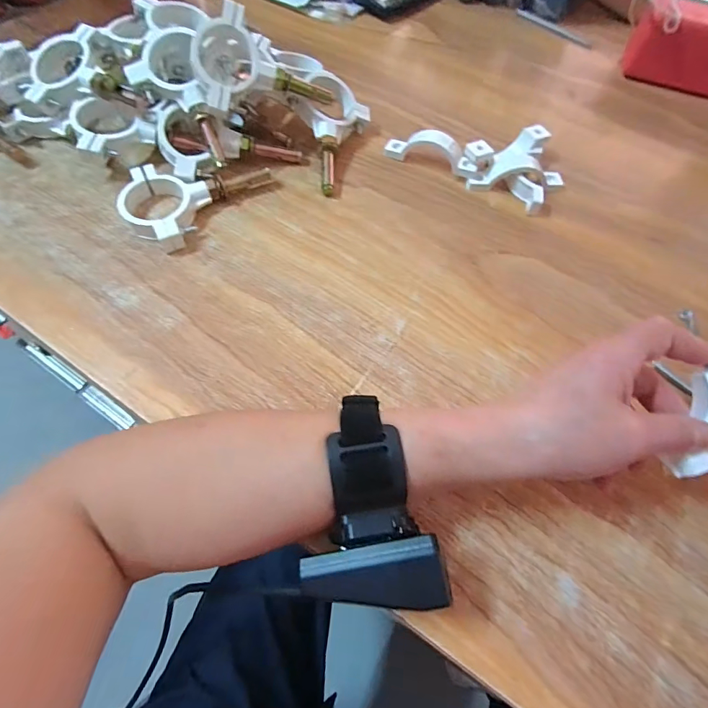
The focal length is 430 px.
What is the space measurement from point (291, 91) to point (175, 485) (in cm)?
33.7

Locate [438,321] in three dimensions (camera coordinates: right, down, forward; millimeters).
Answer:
(63, -26, 323)

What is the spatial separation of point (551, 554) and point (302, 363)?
18.6 centimetres

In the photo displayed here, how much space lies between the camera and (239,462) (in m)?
0.21

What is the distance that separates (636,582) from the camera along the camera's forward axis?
0.26 metres

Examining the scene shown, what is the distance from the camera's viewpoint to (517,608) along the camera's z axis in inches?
9.64

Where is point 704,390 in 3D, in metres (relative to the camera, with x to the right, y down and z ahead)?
(0.181, 0.017, 0.232)

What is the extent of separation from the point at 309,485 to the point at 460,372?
143mm

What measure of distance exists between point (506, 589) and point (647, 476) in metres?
0.12

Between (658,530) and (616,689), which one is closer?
(616,689)

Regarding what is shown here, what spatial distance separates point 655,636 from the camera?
0.24m

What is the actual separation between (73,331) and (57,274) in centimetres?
5.7

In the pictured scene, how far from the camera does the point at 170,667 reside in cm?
45.7

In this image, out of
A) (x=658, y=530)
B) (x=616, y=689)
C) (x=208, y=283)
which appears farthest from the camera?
(x=208, y=283)

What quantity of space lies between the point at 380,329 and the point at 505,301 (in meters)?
0.10

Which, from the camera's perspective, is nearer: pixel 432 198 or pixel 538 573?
pixel 538 573

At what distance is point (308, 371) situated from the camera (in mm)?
298

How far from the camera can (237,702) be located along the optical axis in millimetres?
418

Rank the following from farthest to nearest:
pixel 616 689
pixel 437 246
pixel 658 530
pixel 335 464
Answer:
pixel 437 246
pixel 658 530
pixel 616 689
pixel 335 464

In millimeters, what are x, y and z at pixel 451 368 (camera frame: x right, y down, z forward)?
(68, 8, 307)

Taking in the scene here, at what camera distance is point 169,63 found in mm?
382

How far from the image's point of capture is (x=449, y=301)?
1.088ft

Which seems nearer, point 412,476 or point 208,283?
point 412,476
